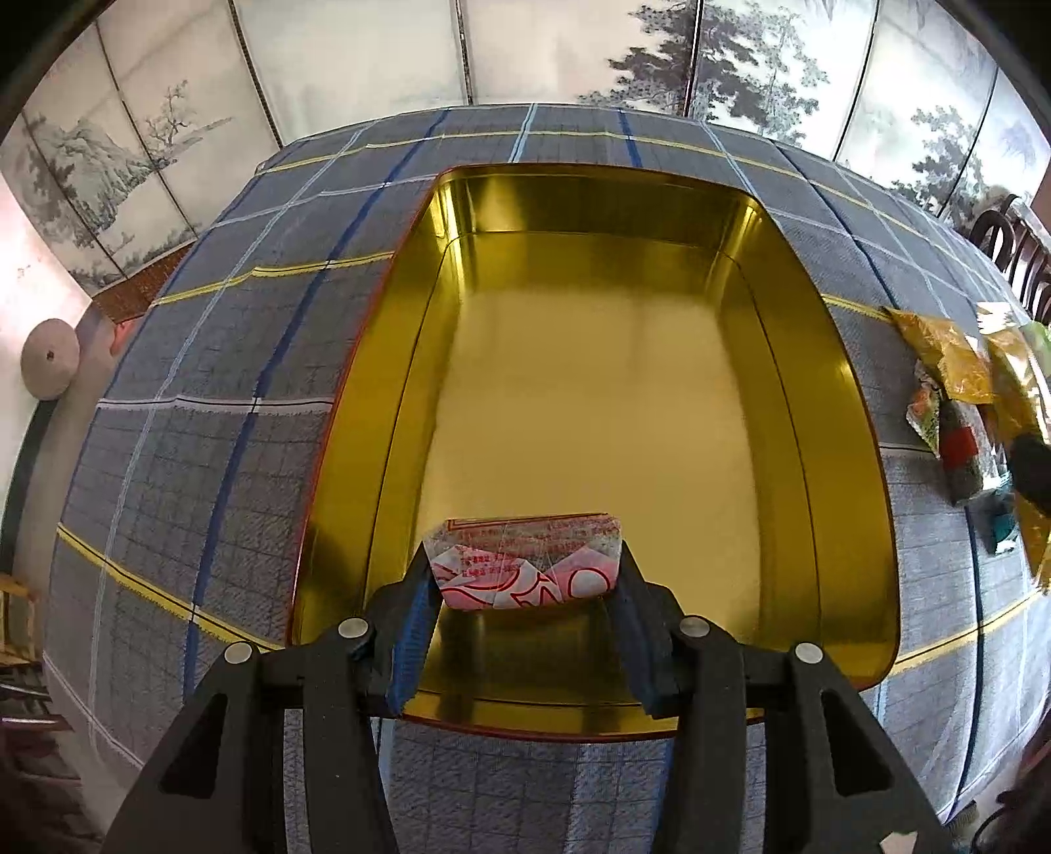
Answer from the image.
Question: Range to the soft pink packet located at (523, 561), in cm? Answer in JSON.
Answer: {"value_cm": 9.8}

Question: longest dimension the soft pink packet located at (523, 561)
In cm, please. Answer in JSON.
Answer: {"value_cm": 4.8}

